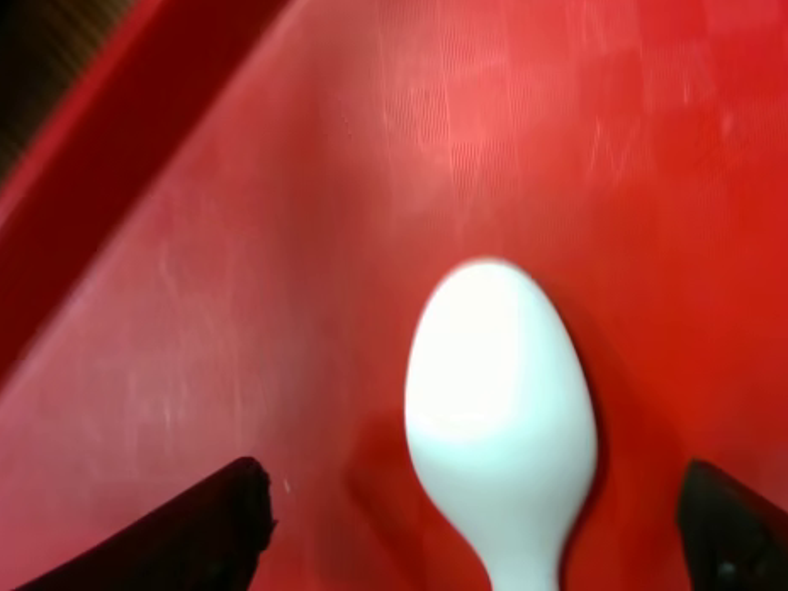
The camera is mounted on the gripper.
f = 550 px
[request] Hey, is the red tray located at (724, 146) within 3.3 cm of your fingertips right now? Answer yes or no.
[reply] No
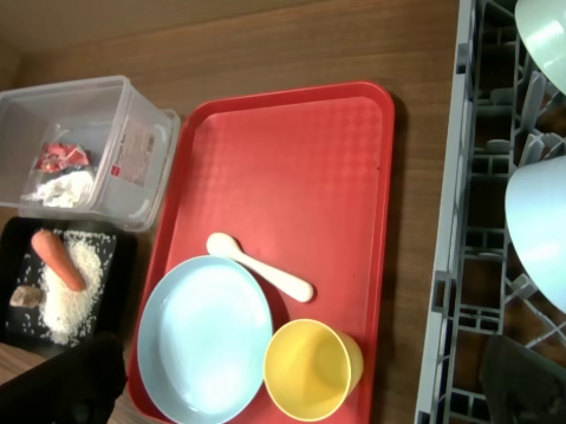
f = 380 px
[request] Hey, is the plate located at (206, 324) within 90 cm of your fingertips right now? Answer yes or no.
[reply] Yes
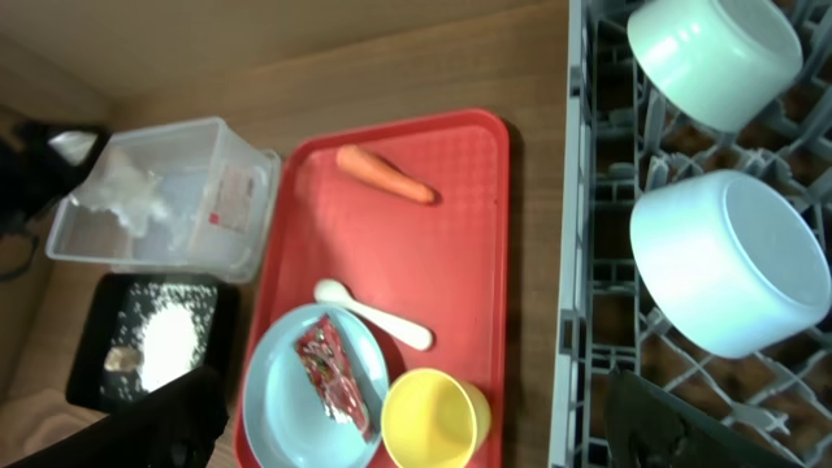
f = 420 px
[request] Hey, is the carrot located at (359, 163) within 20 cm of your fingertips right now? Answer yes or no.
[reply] No
